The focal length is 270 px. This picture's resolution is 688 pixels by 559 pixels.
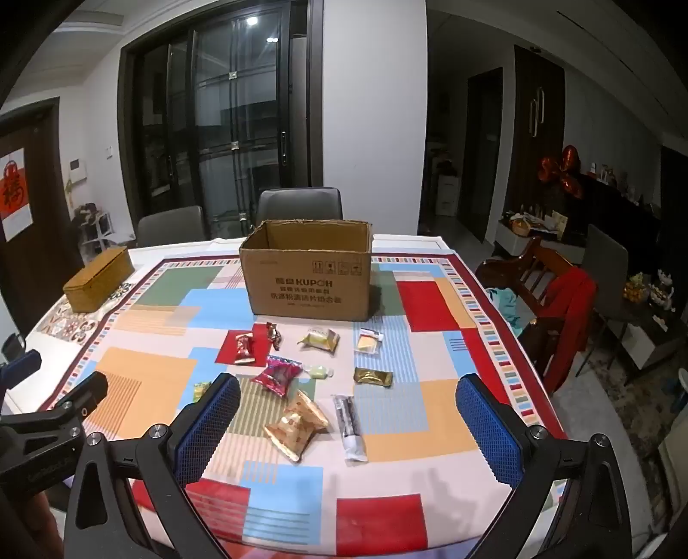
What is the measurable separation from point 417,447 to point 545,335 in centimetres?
52.8

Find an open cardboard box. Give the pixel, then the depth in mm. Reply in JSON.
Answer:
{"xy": [308, 275], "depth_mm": 453}

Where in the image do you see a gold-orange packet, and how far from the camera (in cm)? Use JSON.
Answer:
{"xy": [297, 424], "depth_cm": 29.2}

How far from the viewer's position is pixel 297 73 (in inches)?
45.68

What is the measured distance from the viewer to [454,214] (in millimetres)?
3512

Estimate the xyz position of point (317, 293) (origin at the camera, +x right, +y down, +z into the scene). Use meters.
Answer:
(-0.054, -0.006, 0.475)

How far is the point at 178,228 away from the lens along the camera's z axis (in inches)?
36.76

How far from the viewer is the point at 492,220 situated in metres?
2.506

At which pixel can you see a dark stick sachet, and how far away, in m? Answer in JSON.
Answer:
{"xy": [351, 424], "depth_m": 0.317}

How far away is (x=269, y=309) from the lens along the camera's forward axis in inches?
20.03

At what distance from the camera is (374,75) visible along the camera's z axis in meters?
1.093

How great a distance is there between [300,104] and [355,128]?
0.391 meters

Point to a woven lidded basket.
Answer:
[99,280]

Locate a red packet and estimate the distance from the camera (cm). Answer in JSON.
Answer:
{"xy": [244, 348], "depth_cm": 42.1}

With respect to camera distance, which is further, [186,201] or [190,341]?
[186,201]

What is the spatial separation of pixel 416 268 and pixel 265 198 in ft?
2.524

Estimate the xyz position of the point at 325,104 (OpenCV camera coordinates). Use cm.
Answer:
(-12.8, -107.3, 119.9)

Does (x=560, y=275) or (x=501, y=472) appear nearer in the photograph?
(x=501, y=472)

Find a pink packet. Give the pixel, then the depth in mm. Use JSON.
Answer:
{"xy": [279, 375], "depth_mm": 371}

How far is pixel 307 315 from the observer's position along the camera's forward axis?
1.676 ft

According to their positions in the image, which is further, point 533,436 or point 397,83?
point 397,83

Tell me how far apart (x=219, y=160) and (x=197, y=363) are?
159.5 cm

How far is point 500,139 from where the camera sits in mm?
2079
